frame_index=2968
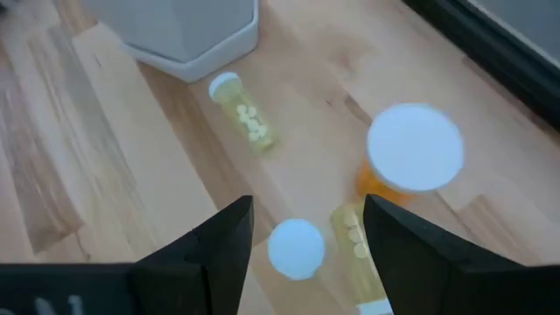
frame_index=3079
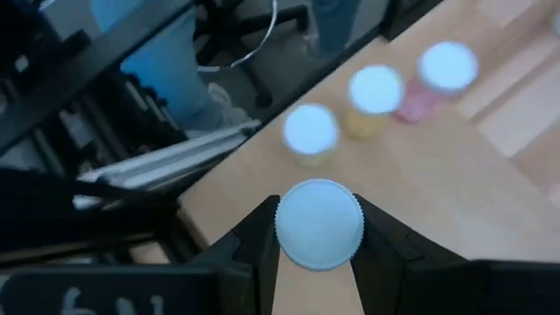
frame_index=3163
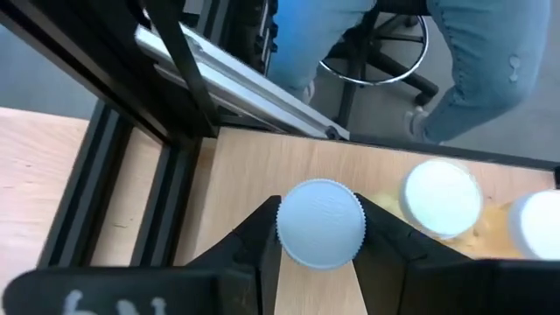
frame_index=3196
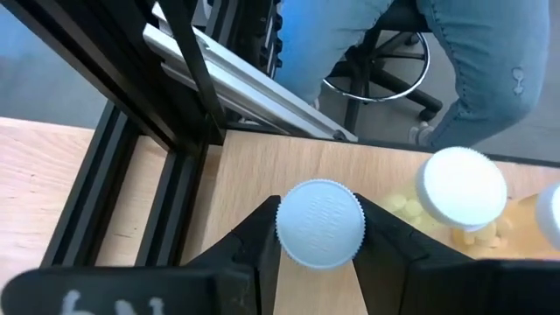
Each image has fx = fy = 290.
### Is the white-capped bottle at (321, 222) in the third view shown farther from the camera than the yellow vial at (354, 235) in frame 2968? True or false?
false

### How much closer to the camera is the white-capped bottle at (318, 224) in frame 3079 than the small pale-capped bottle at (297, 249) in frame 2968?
47 mm

